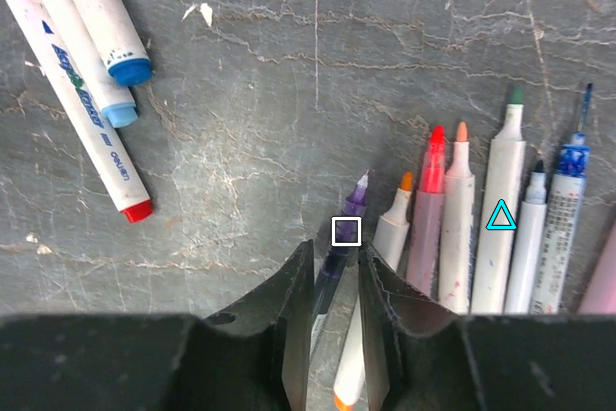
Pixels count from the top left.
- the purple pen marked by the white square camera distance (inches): 5.8
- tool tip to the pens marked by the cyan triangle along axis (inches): 0.3
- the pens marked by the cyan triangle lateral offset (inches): 2.6 right
